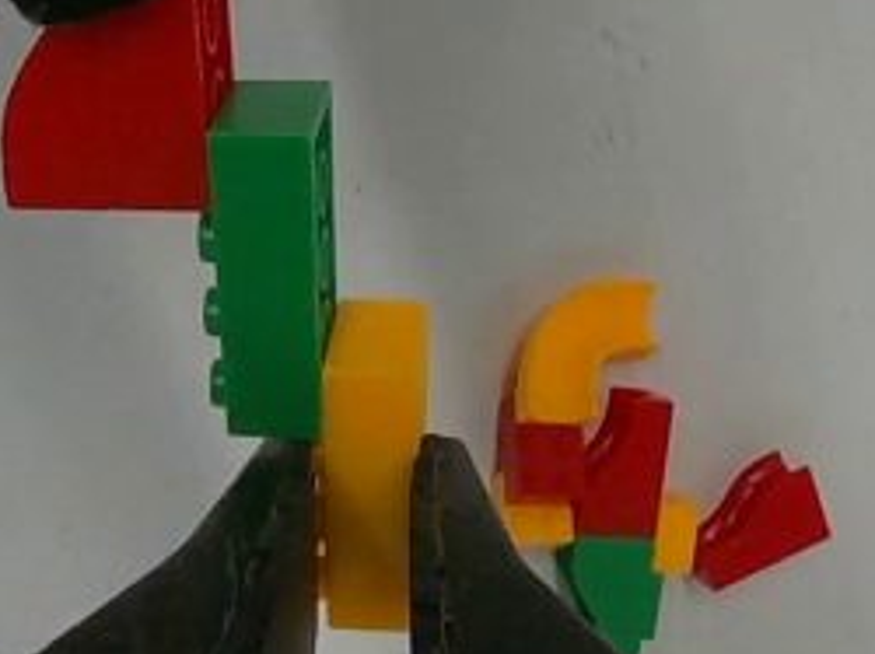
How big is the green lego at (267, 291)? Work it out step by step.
Physical size: about 3.4 cm
Endpoints: (267, 82), (267, 435)
Size in the image = 435 - 82 = 353 px
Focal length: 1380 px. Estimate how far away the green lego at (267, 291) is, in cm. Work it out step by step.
Distance from the camera = focal length * physical size / size in the image = 1380 * 3.4 / 353 = 13.3 cm
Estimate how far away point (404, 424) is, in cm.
13.6
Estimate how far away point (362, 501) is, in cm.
13.8
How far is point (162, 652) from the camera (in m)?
0.087
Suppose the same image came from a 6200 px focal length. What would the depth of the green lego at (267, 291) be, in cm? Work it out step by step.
Distance from the camera = focal length * physical size / size in the image = 6200 * 3.4 / 353 = 59.7 cm
